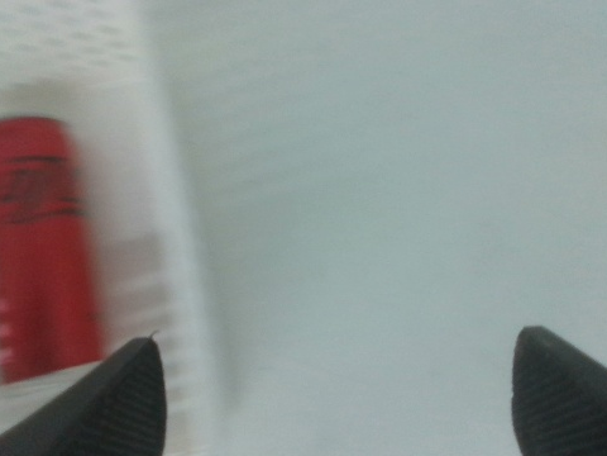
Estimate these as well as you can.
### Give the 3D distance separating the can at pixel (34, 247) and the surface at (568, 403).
29.3 cm.

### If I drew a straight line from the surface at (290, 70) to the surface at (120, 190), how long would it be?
13.5 cm.

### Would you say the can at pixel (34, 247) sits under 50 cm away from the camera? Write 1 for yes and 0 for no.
1

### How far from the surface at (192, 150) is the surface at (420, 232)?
15.8 cm.

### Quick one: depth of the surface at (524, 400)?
11.1 cm.

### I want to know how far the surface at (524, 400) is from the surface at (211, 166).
29.3 cm.

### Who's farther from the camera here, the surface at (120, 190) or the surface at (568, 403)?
The surface at (120, 190).

